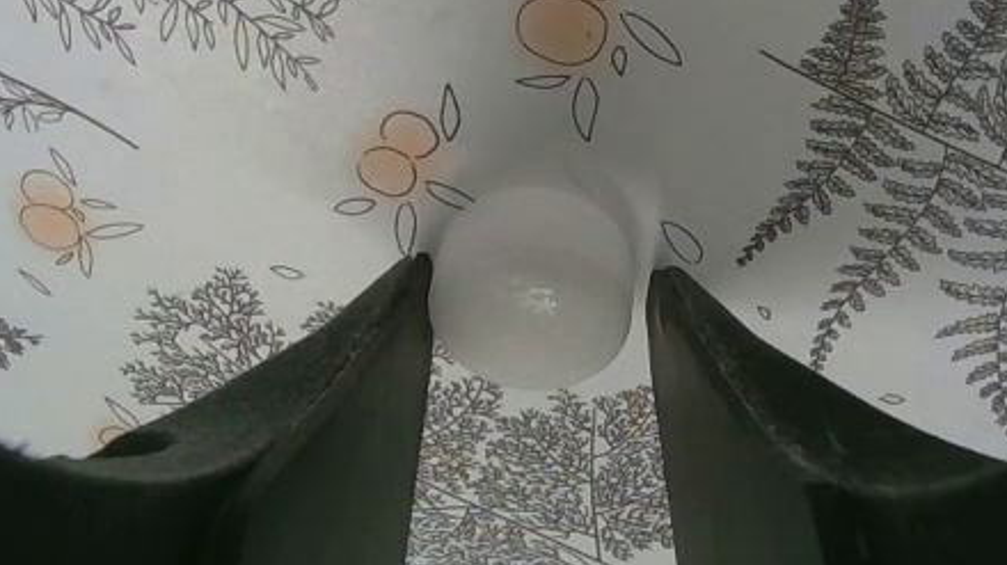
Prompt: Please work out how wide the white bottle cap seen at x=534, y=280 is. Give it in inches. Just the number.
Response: 1.2

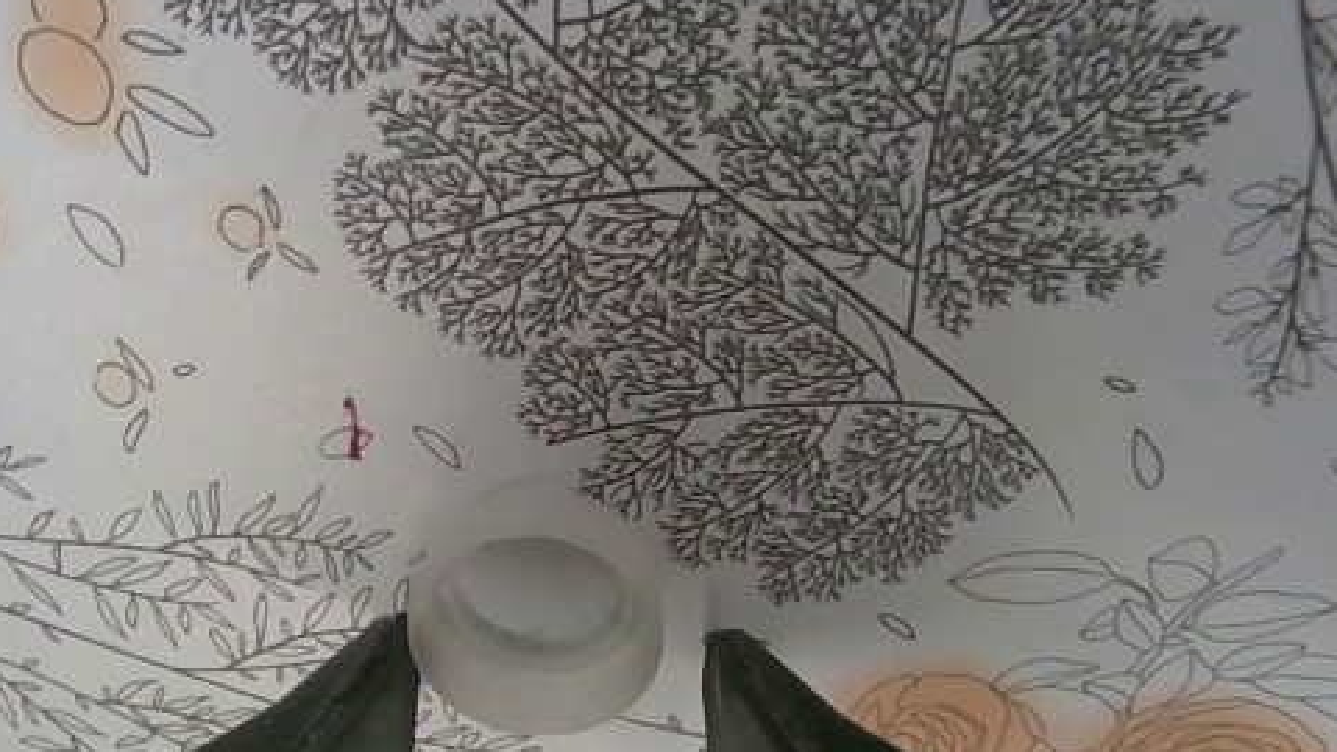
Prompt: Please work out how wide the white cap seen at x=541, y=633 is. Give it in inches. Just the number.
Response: 1.4

